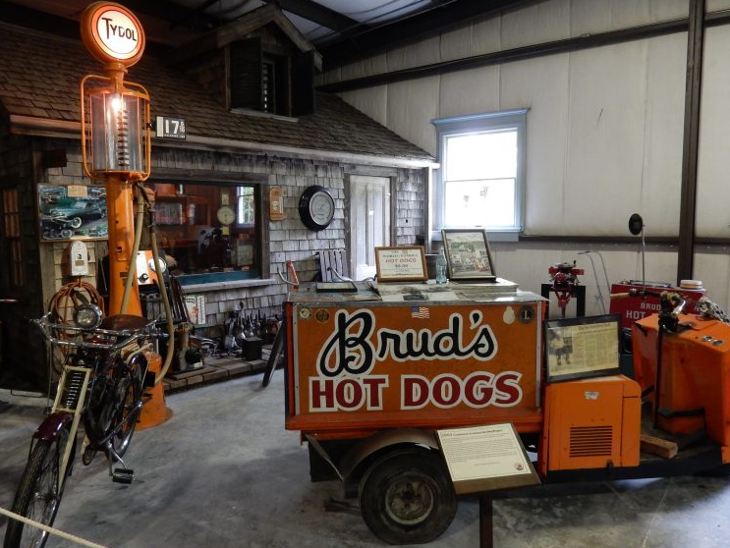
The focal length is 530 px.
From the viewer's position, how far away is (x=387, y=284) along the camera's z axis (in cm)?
366

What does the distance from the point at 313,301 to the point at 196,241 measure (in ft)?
14.4

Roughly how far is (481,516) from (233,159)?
580 centimetres

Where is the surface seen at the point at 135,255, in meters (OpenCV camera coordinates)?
(-1.88, -0.15, 4.30)

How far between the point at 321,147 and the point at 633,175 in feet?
15.0

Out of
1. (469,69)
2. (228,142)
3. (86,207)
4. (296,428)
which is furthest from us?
(469,69)

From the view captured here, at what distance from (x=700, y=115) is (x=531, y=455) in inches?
223

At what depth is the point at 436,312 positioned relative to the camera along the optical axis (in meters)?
3.03

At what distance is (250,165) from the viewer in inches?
283

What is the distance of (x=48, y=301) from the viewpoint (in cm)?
521

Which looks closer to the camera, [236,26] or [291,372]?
[291,372]

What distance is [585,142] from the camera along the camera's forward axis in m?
8.19

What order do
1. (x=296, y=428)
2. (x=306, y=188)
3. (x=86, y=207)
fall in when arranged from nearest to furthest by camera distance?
(x=296, y=428) → (x=86, y=207) → (x=306, y=188)

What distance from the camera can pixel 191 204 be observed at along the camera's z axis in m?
6.75

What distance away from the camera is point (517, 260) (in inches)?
355

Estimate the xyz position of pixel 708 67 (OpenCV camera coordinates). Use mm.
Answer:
(4550, -2738, 7069)

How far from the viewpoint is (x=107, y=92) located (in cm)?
438

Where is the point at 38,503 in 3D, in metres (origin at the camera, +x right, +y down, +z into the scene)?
(-1.76, 1.24, 2.84)

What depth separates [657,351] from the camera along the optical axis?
3.58m

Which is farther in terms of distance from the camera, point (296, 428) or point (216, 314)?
point (216, 314)

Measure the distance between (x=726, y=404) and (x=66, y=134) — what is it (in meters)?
5.84

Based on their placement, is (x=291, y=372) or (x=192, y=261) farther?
(x=192, y=261)

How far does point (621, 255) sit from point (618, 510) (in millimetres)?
5463
